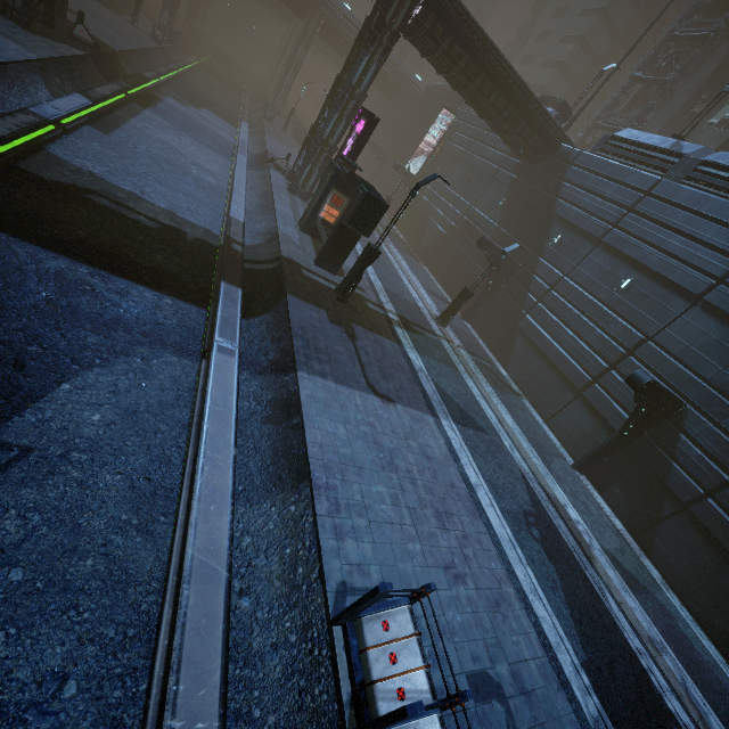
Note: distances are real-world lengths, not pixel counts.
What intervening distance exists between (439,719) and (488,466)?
794 centimetres

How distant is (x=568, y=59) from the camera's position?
46.3 meters

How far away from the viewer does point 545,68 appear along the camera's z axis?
48.7 m

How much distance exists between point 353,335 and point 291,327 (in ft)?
9.17

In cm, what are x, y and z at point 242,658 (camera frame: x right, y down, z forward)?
(-175, 421, 521)

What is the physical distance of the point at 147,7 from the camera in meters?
51.1

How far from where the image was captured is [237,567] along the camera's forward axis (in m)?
6.09

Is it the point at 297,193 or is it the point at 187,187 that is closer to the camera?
the point at 187,187

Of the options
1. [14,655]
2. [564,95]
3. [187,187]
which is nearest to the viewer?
[14,655]

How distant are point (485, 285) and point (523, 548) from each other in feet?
63.0

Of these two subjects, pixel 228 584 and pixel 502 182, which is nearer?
pixel 228 584

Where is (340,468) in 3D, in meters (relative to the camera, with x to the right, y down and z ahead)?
(-0.52, 2.22, 7.75)

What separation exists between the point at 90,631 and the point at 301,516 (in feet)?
10.4

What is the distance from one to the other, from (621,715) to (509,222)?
83.5 ft

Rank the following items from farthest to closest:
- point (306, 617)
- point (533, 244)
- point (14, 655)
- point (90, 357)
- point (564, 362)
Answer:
1. point (533, 244)
2. point (564, 362)
3. point (90, 357)
4. point (306, 617)
5. point (14, 655)

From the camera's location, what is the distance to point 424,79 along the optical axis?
6894cm

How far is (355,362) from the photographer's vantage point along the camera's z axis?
1159 cm

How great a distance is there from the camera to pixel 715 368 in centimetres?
1423

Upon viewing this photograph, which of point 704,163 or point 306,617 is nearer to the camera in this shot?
point 306,617

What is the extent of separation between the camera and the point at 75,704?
4.15 m

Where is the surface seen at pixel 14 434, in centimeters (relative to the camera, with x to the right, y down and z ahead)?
(-547, 109, 570)

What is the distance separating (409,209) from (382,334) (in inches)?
1089

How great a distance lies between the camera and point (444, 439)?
1139 centimetres
